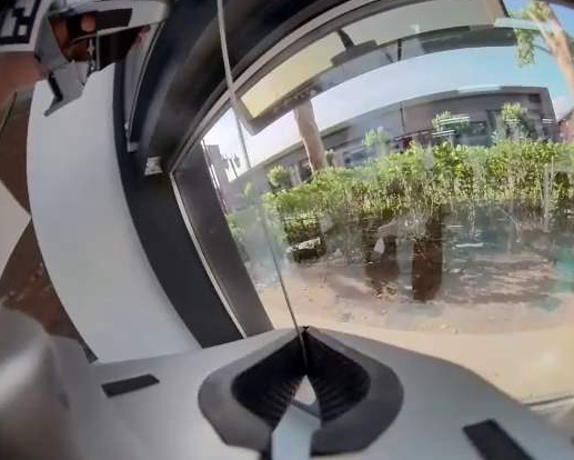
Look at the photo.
Which sits closer to the camera, the spot at (x=304, y=331) or the spot at (x=173, y=351), in this frame?
The spot at (x=304, y=331)
Which one's further back, the spot at (x=245, y=315) or the spot at (x=199, y=312)?
The spot at (x=245, y=315)
Where along the depth axis is the spot at (x=187, y=163), counting from the camera? In cm, please.
36 centimeters
Does the spot at (x=202, y=325) sit beyond the 100 centimeters mark from the camera?
No
what depth is the spot at (x=239, y=290) at
In cm, please.
50 centimeters
